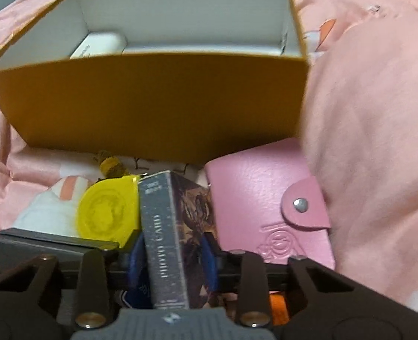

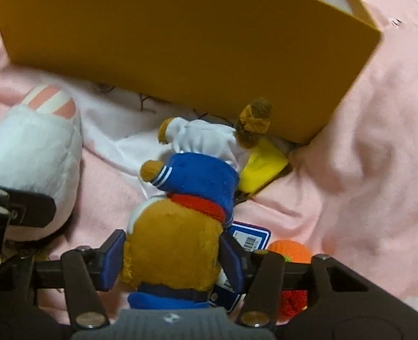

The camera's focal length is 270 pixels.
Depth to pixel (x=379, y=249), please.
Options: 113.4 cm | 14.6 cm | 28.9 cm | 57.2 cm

14.6 cm

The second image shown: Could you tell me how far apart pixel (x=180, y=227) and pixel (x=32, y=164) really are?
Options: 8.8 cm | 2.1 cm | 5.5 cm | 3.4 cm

8.8 cm

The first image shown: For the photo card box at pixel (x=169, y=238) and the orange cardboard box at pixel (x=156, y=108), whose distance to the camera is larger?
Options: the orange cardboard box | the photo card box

the orange cardboard box

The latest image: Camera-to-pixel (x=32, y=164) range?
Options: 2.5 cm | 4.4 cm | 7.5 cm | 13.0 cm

13.0 cm

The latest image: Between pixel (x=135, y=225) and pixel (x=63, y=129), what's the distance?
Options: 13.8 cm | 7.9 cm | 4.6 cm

7.9 cm

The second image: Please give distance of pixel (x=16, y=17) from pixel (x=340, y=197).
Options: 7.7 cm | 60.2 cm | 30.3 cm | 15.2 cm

30.3 cm

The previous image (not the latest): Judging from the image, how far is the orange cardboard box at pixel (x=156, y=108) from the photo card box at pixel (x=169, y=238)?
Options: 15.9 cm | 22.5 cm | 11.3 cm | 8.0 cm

11.3 cm

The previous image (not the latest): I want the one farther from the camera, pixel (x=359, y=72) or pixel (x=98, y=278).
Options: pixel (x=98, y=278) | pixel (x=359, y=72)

pixel (x=359, y=72)

